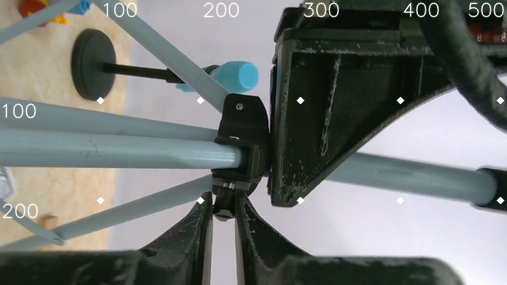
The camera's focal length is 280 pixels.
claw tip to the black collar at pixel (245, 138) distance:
3 cm
